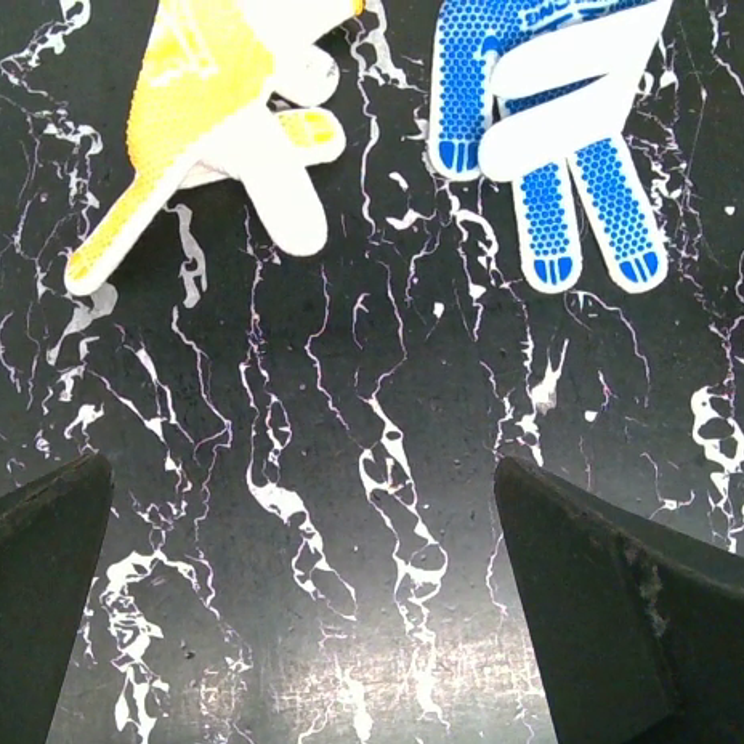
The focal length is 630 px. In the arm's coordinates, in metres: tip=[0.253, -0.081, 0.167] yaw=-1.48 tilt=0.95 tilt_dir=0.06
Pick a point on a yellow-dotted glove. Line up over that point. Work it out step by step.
Yellow-dotted glove: at (218, 56)
Where the gripper would land: (296, 455)
Gap right in the image ≈ -0.037 m
Gap up in the image ≈ 0.182 m
Image right, in the arm's axes = (cos(yaw), sin(yaw)) = (cos(-1.48), sin(-1.48)) = (0.091, -0.996)
Image up, in the arm's axes = (-sin(yaw), cos(yaw)) = (0.996, 0.091)
Move = gap right · image right + gap up · image up = -0.037 · (0.091, -0.996) + 0.182 · (0.996, 0.091) = (0.178, 0.053) m
New position = tip + move = (0.253, -0.081) + (0.178, 0.053) = (0.431, -0.028) m
Length of the move = √(0.178² + 0.053²) = 0.186 m
Lined up to begin with (within 0.02 m)? 0.186 ≥ 0.02, so no
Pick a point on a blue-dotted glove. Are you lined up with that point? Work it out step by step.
Blue-dotted glove: at (571, 56)
Where the gripper would land: (296, 455)
Gap right in the image ≈ 0.128 m
Gap up in the image ≈ 0.187 m
Image right, in the arm's axes = (cos(yaw), sin(yaw)) = (cos(-1.48), sin(-1.48)) = (0.091, -0.996)
Image up, in the arm's axes = (-sin(yaw), cos(yaw)) = (0.996, 0.091)
Move = gap right · image right + gap up · image up = 0.128 · (0.091, -0.996) + 0.187 · (0.996, 0.091) = (0.198, -0.110) m
New position = tip + move = (0.253, -0.081) + (0.198, -0.110) = (0.451, -0.191) m
Length of the move = √(0.198² + (-0.110)²) = 0.227 m
Lined up (within 0.02 m)? 0.227 ≥ 0.02, so no
